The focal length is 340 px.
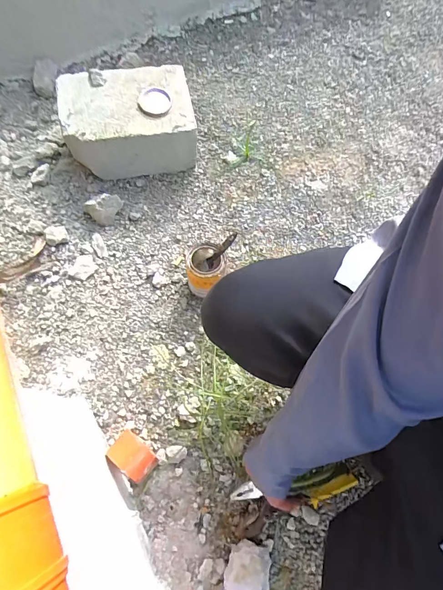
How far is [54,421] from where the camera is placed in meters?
0.622

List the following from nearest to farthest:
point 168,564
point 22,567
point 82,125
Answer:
point 22,567
point 168,564
point 82,125

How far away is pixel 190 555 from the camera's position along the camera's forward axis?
587mm

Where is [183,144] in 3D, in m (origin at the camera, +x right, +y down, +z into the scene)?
(-0.085, -0.339, 0.778)

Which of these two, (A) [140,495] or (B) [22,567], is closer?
(B) [22,567]

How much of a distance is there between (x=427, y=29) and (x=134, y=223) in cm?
110.7

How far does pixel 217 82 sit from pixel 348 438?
3.085ft

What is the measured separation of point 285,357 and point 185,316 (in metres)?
0.353

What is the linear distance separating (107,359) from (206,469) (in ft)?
0.926

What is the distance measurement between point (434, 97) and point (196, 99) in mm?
705

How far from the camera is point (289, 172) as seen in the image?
87.7cm

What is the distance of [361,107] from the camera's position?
3.201 feet

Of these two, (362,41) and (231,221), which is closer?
(231,221)

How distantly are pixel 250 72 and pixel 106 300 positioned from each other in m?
0.737

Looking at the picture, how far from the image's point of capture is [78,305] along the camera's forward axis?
2.353 feet

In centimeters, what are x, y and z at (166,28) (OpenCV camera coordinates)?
(-14.8, -71.9, 92.9)

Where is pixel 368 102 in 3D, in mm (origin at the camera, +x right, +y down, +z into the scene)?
(420, -548, 983)

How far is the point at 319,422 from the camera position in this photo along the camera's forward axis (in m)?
0.346

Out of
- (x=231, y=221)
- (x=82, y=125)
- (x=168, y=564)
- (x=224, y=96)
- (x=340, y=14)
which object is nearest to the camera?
(x=168, y=564)

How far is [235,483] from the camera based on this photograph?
632mm

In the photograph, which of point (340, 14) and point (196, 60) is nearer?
point (196, 60)

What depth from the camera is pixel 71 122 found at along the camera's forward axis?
2.332 feet

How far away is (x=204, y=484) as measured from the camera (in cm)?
63.5
